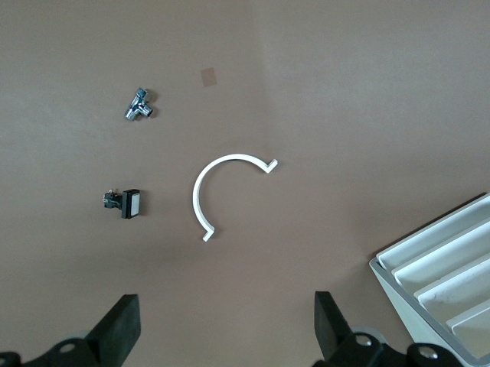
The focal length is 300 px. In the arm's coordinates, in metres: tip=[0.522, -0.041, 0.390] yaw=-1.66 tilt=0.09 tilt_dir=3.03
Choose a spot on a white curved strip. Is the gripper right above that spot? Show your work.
White curved strip: at (266, 167)
Spot straight below the gripper: (242, 183)
Error right in the image ≈ 0.044 m
Error up in the image ≈ 0.030 m
Image right, in the arm's axes = (cos(yaw), sin(yaw)) = (cos(-1.66), sin(-1.66)) = (-0.089, -0.996)
Image up, in the arm's axes = (-sin(yaw), cos(yaw)) = (0.996, -0.089)
Move = error right * image right + error up * image up = 0.044 * (-0.089, -0.996) + 0.030 * (0.996, -0.089) = (0.026, -0.046) m
New position = tip + move = (0.522, -0.041) + (0.026, -0.046) = (0.548, -0.087) m
Distance to move = sqrt(0.026^2 + (-0.046)^2) = 0.053 m
Lined up (within 0.02 m)? 0.053 >= 0.02, so no
